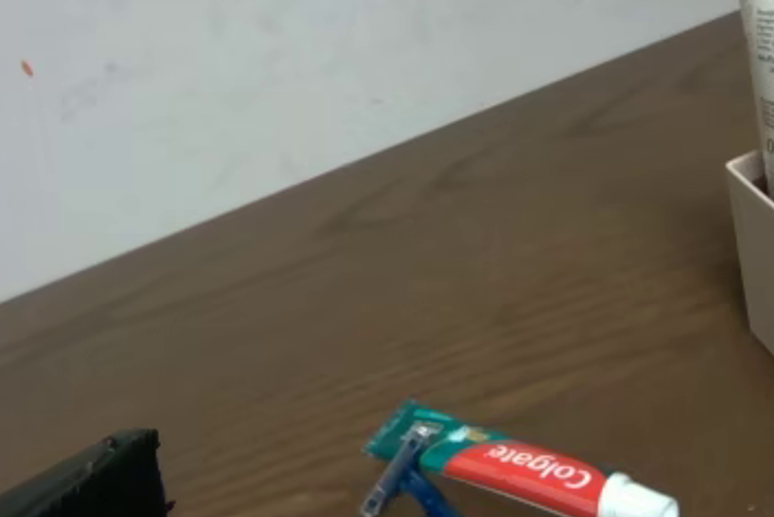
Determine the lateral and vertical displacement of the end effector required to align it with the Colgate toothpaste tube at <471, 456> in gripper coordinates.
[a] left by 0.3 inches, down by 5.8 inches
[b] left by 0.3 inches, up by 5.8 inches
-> [a] left by 0.3 inches, down by 5.8 inches
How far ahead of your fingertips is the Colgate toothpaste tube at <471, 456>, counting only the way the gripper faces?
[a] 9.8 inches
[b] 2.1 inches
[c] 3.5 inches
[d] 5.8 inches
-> [d] 5.8 inches
